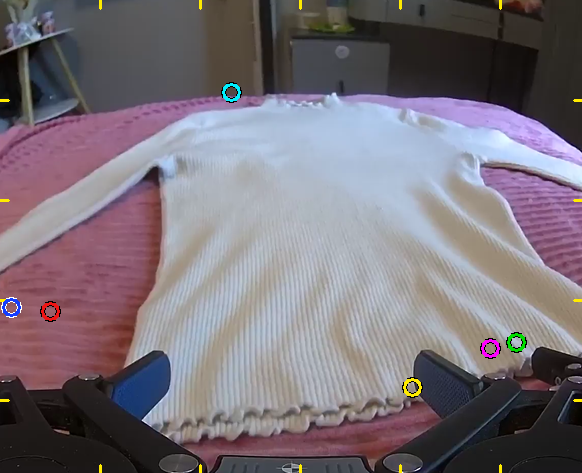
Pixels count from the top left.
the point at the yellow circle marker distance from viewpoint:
0.229 m
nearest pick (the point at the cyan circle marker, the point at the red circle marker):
the point at the red circle marker
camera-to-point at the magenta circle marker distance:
0.240 m
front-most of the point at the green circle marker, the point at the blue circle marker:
the point at the green circle marker
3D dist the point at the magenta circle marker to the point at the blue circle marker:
0.413 m
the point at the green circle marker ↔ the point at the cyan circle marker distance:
1.945 m
